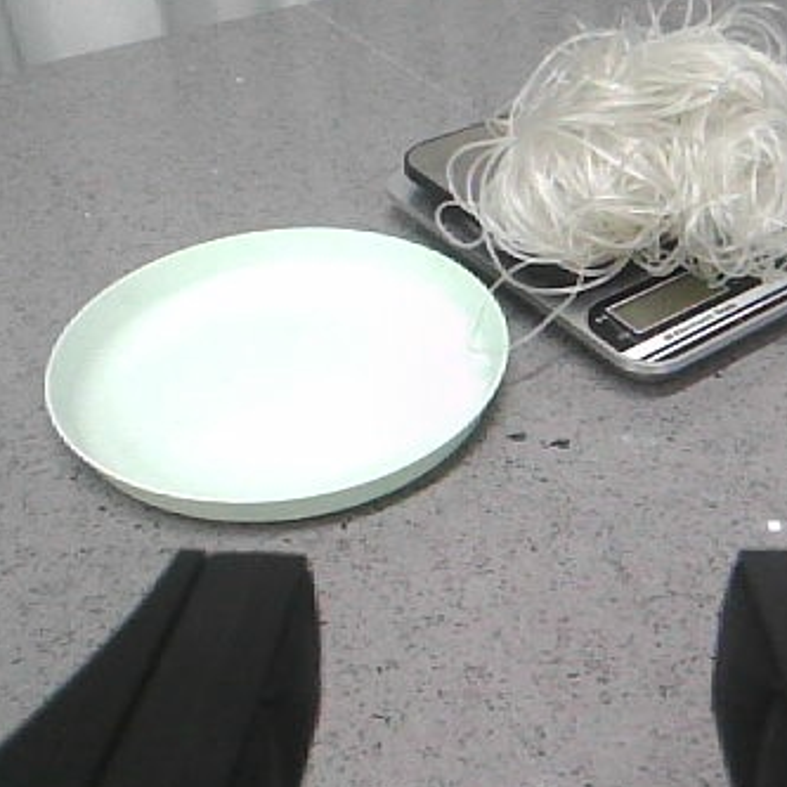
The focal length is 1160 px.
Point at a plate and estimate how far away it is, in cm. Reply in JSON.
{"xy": [287, 372], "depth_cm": 48.1}
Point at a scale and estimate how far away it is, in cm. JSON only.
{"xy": [653, 324], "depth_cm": 48.3}
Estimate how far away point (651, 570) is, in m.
0.40
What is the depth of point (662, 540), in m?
0.41
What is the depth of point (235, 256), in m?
0.53
